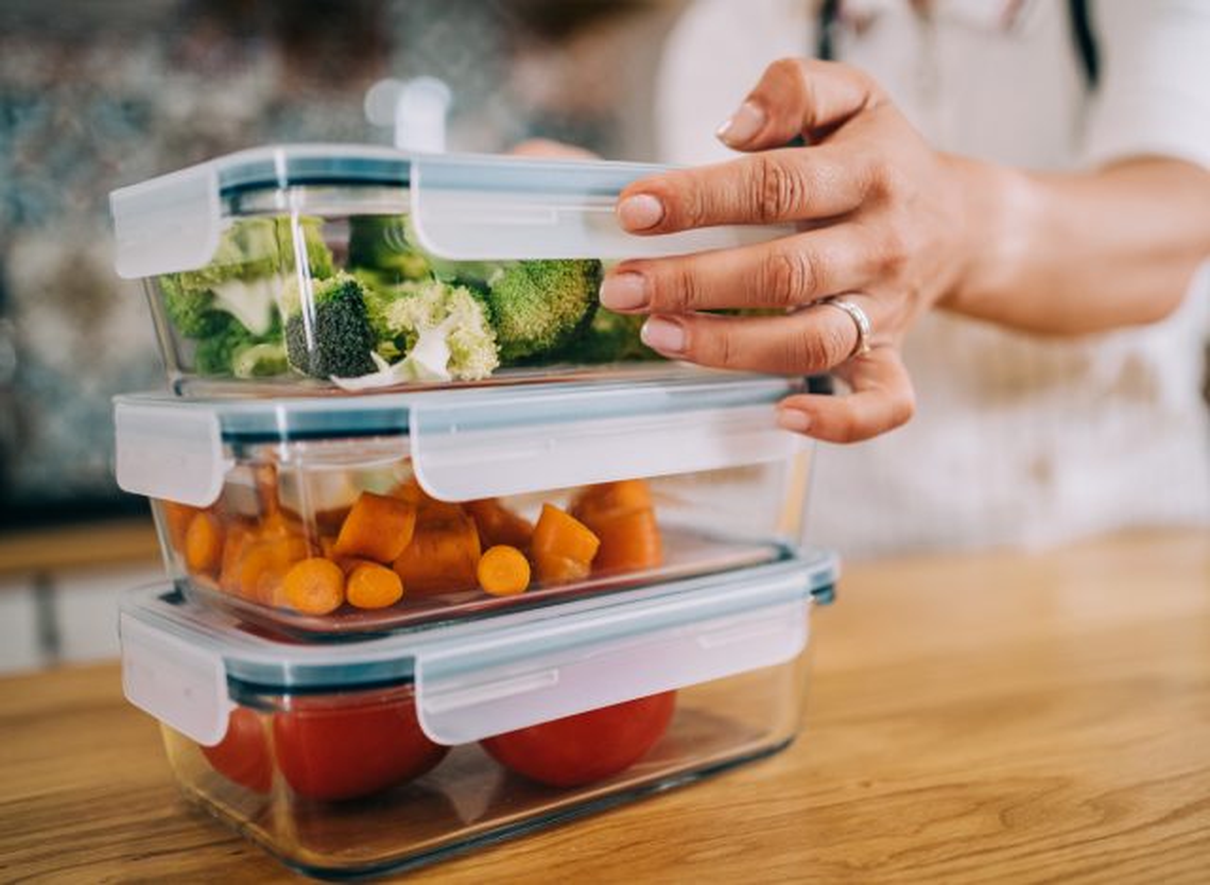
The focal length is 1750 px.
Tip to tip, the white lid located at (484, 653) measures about 19.6cm.
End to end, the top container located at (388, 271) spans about 18.6cm.
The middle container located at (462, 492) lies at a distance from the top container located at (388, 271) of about 6.5cm.
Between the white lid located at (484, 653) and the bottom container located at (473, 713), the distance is 1.8cm.
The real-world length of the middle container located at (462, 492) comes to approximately 19.7cm.
